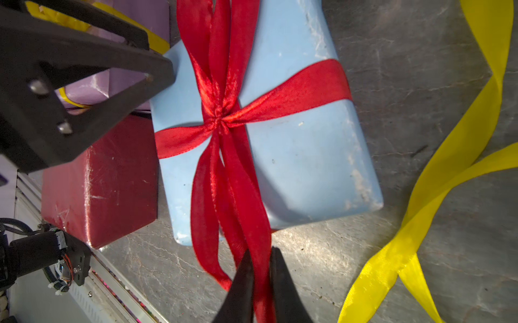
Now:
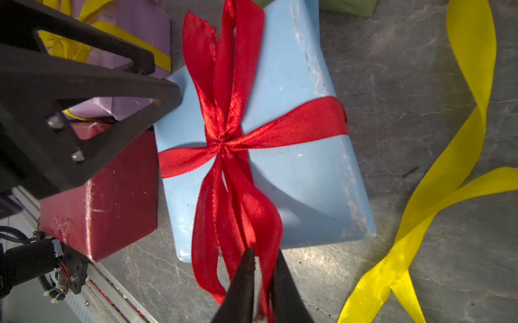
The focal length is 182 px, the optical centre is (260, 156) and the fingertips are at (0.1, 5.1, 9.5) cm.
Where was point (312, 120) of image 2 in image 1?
[313, 85]
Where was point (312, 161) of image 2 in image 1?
[314, 130]
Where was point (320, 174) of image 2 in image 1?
[322, 143]
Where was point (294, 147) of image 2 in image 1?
[294, 116]
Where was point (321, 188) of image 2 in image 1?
[323, 158]
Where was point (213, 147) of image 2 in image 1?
[210, 124]
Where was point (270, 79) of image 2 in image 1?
[268, 46]
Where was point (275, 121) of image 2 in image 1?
[274, 90]
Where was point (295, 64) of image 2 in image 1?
[295, 27]
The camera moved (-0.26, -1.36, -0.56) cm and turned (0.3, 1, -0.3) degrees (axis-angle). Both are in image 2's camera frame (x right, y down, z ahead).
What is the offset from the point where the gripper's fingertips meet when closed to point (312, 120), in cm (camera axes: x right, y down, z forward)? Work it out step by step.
Match in image 1: (313, 85)
Lens distortion: small
With the camera's turn undone = (313, 85) rotated by (-0.3, -1, 0.3) degrees = (310, 87)
Shift in y = 87 - 120 = -33 px
Pixels from centre = 87 - 156 = -69 px
Depth = (focal length * move down - pixels from centre * move ahead) / shift = (182 * (-1.36) - (-69) * (-0.56)) / (-33) = (-247.52 - 38.64) / (-33) = -286.16 / (-33) = 8.7 cm
Right of the camera = (x - centre x) * depth / focal length = (312 - 260) * 8.7 / 182 = 2.5 cm
Down from the camera = (y - centre y) * depth / focal length = (120 - 156) * 8.7 / 182 = -1.7 cm
From the fingertips = (right, down, depth) - fingertips = (2.5, -1.7, 8.7) - (0.1, 5.1, 9.5) = (2.4, -6.8, -0.8) cm
Between the fingers? no
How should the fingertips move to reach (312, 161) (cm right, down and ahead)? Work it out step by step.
Match in image 1: (314, 130)
Lens distortion: small
With the camera's turn undone = (314, 130) rotated by (-0.3, -1, 0.3) degrees = (311, 131)
Shift in y = 131 - 161 = -30 px
Pixels from centre = 131 - 156 = -25 px
Depth = (focal length * move down - pixels from centre * move ahead) / shift = (182 * (-1.36) - (-25) * (-0.56)) / (-30) = (-247.52 - 14) / (-30) = -261.52 / (-30) = 8.7 cm
Right of the camera = (x - centre x) * depth / focal length = (312 - 260) * 8.7 / 182 = 2.5 cm
Down from the camera = (y - centre y) * depth / focal length = (161 - 156) * 8.7 / 182 = 0.2 cm
From the fingertips = (right, down, depth) - fingertips = (2.5, 0.2, 8.7) - (0.1, 5.1, 9.5) = (2.4, -4.9, -0.8) cm
Between the fingers? no
